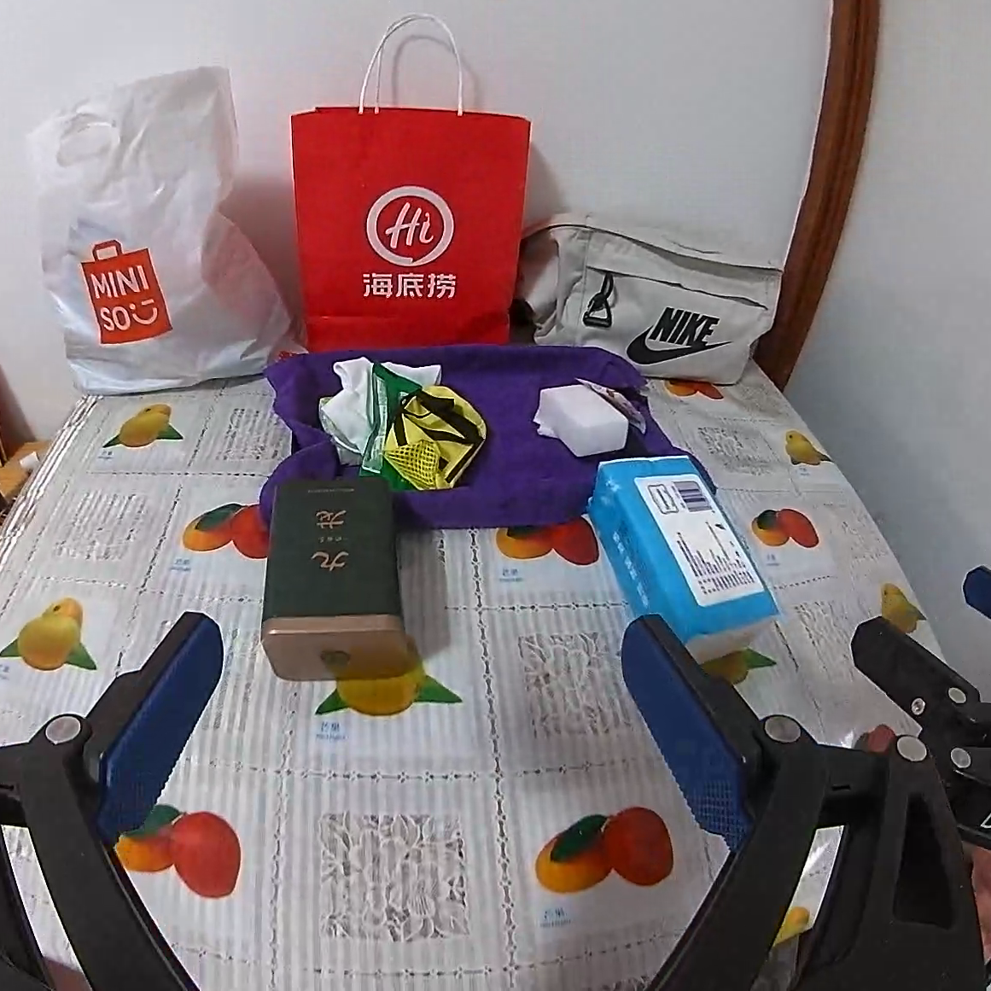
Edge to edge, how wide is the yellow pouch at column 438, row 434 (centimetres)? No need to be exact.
7 centimetres

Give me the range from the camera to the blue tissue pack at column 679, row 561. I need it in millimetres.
315 millimetres

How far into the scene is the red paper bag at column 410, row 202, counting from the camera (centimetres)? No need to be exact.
46 centimetres

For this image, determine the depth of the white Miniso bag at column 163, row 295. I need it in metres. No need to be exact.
0.41 metres

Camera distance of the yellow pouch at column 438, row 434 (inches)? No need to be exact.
17 inches

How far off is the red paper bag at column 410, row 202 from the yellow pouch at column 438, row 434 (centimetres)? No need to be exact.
23 centimetres

